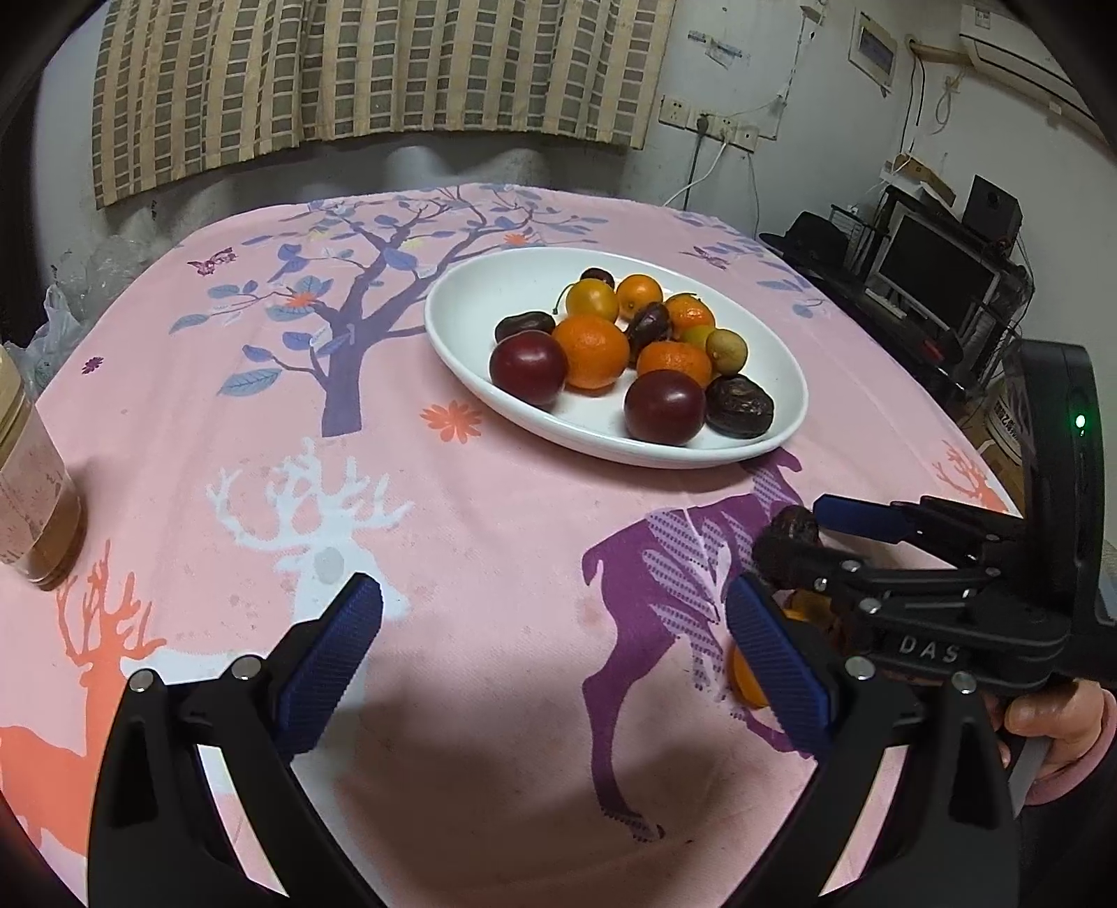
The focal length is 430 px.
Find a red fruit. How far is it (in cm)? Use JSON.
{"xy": [529, 360], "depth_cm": 20.2}
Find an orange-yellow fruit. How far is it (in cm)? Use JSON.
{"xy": [595, 348], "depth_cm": 22.3}
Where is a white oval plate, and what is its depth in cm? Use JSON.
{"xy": [475, 295], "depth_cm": 28.7}
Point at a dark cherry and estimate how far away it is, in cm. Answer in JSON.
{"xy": [664, 401], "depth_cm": 19.5}
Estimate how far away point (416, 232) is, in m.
0.40
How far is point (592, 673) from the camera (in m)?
0.14
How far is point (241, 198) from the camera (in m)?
0.69
